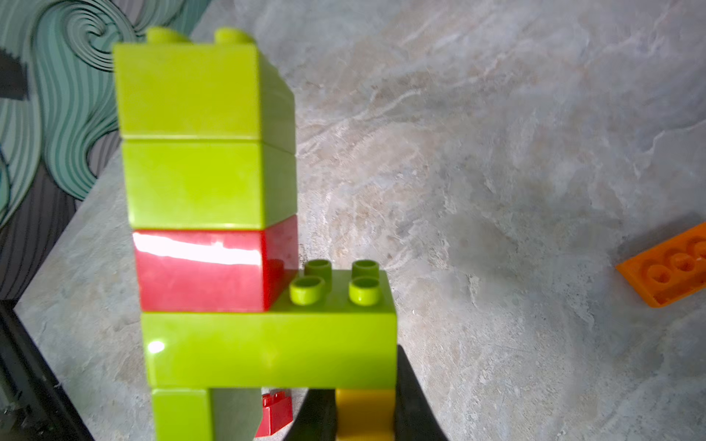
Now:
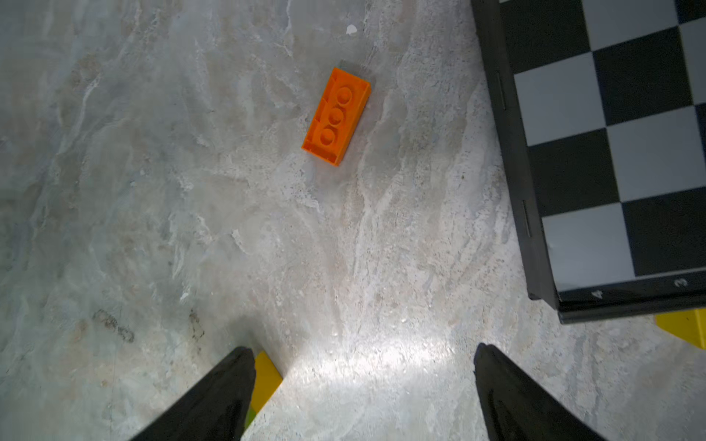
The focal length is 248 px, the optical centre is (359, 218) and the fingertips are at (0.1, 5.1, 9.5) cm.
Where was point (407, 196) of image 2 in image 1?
out of view
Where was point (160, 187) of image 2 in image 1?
[422, 193]
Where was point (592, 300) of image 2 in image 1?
out of view
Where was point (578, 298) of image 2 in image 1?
out of view
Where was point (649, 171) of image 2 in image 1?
out of view
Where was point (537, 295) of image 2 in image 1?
out of view
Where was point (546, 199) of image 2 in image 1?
out of view
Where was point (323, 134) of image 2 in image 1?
[659, 269]
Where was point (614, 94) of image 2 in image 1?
out of view
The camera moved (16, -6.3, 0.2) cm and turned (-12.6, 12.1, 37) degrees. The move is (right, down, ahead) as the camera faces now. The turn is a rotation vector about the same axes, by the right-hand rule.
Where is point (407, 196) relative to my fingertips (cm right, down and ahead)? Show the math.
In image 1: out of view, so can't triangulate
Estimated depth: about 19.7 cm
Right of the camera = (x - centre x) * depth / focal length = (407 - 359) * 19.7 / 248 = 3.8 cm
Down from the camera = (y - centre y) * depth / focal length = (196 - 218) * 19.7 / 248 = -1.7 cm
From the fingertips = (right, down, depth) - fingertips = (3.8, -1.7, 19.7) - (0.1, 5.1, 9.5) = (3.7, -6.8, 10.2) cm
Would the fingertips close on that exact spot? no
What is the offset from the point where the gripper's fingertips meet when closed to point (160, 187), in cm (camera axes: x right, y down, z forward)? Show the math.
In image 1: (422, 193)
Lens distortion: small
With the camera's turn undone = (422, 193) rotated by (12.6, -12.1, -37) degrees = (328, 122)
Disparity in x = 328 - 160 = 168 px
Pixels from centre = 328 - 359 = -31 px
Depth = (focal length * move right - pixels from centre * move ahead) / disparity = (248 * 16 - (-31) * 0.2) / 168 = (3968 - (-6.2)) / 168 = 3974.2 / 168 = 23.7 cm
Right of the camera: about -19.1 cm
Down from the camera: about -2.7 cm
From the fingertips = (right, down, depth) - fingertips = (-19.1, -2.7, 23.7) - (0.1, 5.1, 9.5) = (-19.2, -7.8, 14.2) cm
Would the fingertips close on that exact spot? no
